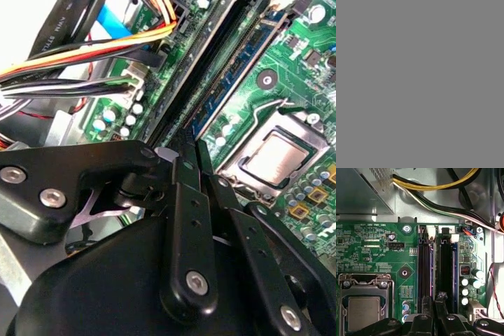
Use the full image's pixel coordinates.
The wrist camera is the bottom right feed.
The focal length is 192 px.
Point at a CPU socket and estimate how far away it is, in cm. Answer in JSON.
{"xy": [364, 304], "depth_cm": 18.0}
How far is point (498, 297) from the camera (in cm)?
20.2
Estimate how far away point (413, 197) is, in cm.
18.3
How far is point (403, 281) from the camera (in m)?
0.188
